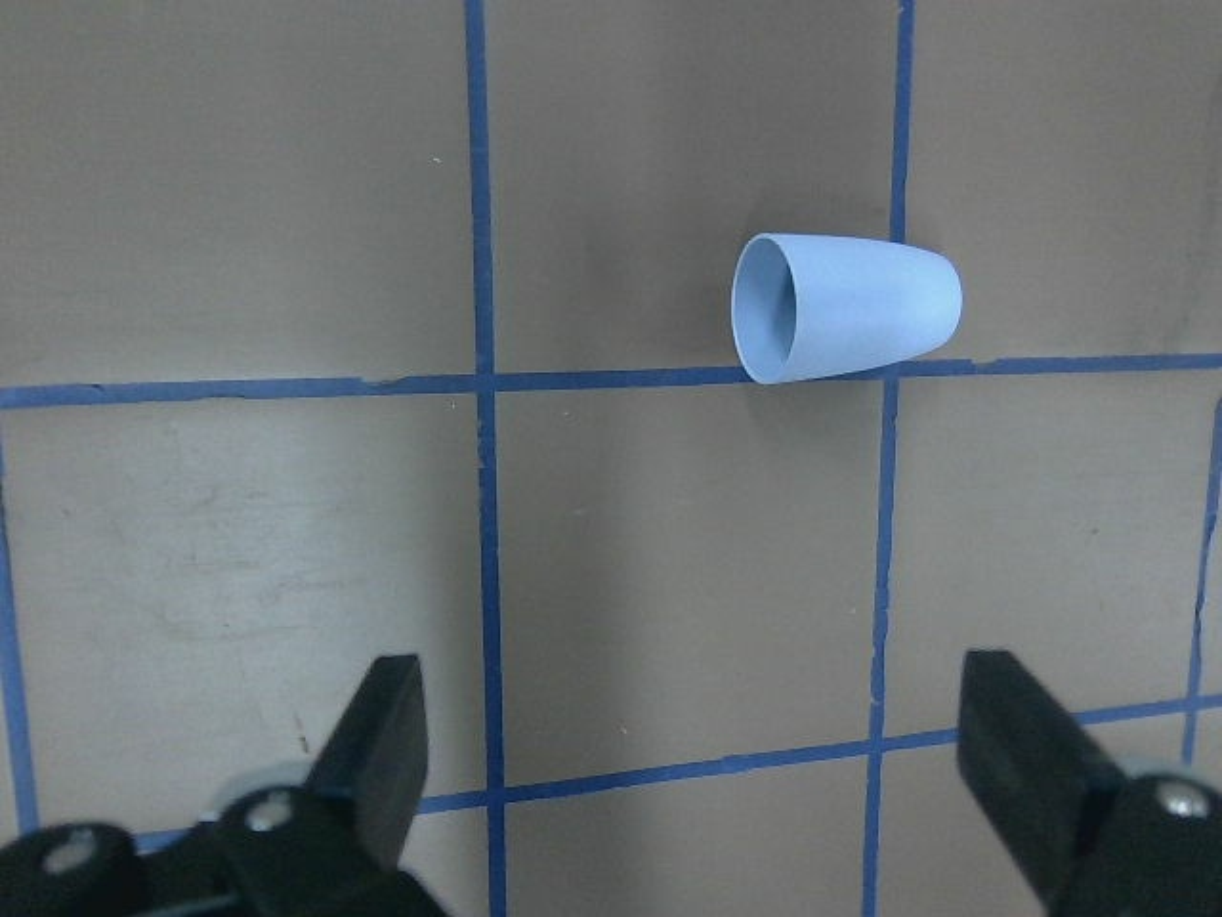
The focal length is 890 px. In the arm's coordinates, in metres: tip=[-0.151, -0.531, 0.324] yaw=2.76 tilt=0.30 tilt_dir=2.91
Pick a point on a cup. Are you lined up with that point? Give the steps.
Cup: at (821, 304)
Going straight down, the gripper lands at: (480, 432)
Error right in the image ≈ 0.157 m
Error up in the image ≈ 0.064 m
Image right, in the arm's axes = (cos(yaw), sin(yaw)) = (cos(2.76), sin(2.76)) = (-0.928, 0.372)
Image up, in the arm's axes = (-sin(yaw), cos(yaw)) = (-0.372, -0.928)
Move = error right × image right + error up × image up = 0.157 × (-0.928, 0.372) + 0.064 × (-0.372, -0.928) = (-0.170, -0.001) m
Goal = tip + move = (-0.151, -0.531) + (-0.170, -0.001) = (-0.321, -0.532) m
Distance to move = √((-0.170)² + (-0.001)²) = 0.170 m
Lined up (within 0.02 m)? 0.170 ≥ 0.02, so no
